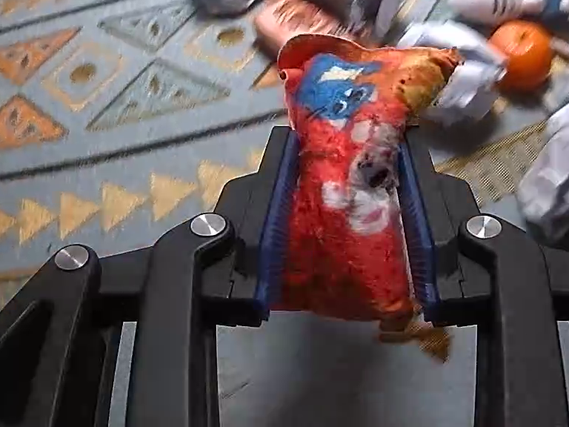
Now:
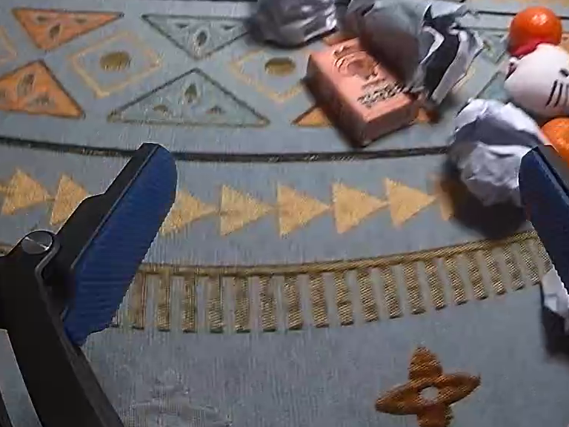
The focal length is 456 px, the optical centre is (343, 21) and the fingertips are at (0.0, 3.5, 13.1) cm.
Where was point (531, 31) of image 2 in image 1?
out of view
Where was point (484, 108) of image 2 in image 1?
[420, 34]
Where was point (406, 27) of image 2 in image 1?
out of view
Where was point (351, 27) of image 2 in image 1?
out of view
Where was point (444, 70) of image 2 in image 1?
[379, 4]
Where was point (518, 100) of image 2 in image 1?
[463, 14]
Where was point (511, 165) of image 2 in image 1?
[461, 82]
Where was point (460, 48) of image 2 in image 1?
out of view
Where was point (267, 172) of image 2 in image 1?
[238, 139]
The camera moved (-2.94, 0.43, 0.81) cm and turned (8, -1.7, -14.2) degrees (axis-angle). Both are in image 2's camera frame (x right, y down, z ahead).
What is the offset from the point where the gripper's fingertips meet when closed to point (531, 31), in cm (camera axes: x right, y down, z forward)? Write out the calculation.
Same point in image 1: out of view, so can't triangulate
Estimated depth: about 29.9 cm
Right of the camera: about 13.1 cm
Down from the camera: about 0.7 cm
From the fingertips = (right, down, depth) - fingertips = (13.1, 0.7, 29.9) - (0.0, 3.5, 13.1) = (13.1, -2.8, 16.8) cm
Between the fingers? no
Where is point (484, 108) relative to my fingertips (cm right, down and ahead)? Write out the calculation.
Same point in image 1: (420, 34)
Lens distortion: too large to triangulate
Estimated depth: about 20.1 cm
Right of the camera: about 6.5 cm
Down from the camera: about 4.0 cm
From the fingertips = (right, down, depth) - fingertips = (6.5, 4.0, 20.1) - (0.0, 3.5, 13.1) = (6.5, 0.5, 7.0) cm
Between the fingers? no
